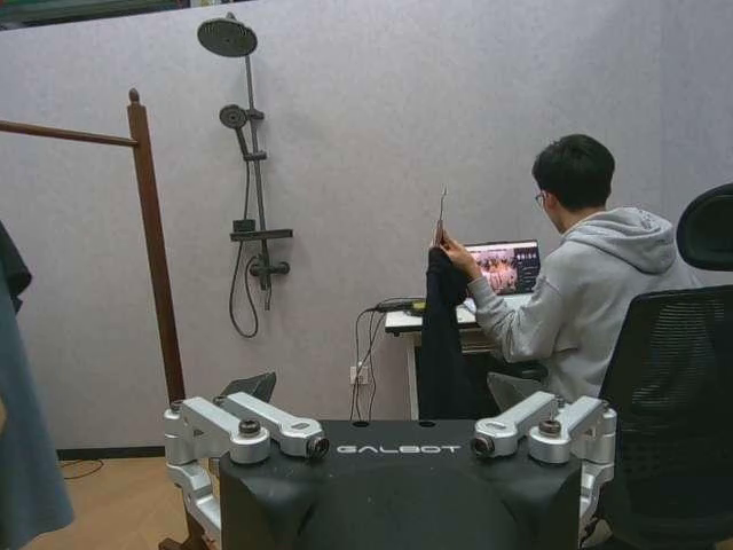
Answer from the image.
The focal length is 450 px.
**Work out how far the spot at pixel column 432, row 336 is from the spot at pixel column 475, row 40. Answer in centimetres. Answer in a sentence.**
The distance of the spot at pixel column 432, row 336 from the spot at pixel column 475, row 40 is about 150 centimetres.

**I'm wondering how far the spot at pixel column 83, row 36 is from the spot at pixel column 218, row 160. Answer in centimetres. Answer in a sentence.**
The Euclidean distance from the spot at pixel column 218, row 160 to the spot at pixel column 83, row 36 measures 86 centimetres.

**Checking: how far is the spot at pixel column 320, row 42 from the spot at pixel column 119, row 185 in centimetres? Answer in a sentence.**
The distance separating the spot at pixel column 320, row 42 and the spot at pixel column 119, row 185 is roughly 117 centimetres.

**Find out if the spot at pixel column 475, row 40 is farther than 300 centimetres from the camera
Reply YES or NO.**
NO

**How far away from the viewer does the spot at pixel column 320, row 42 sit in centimetres? Answer in a sentence.**
The image puts the spot at pixel column 320, row 42 at a depth of 201 centimetres.

**Give me the range from the camera to the spot at pixel column 218, row 160. Answer in centimetres. Answer in a sentence.**
The depth of the spot at pixel column 218, row 160 is 211 centimetres.

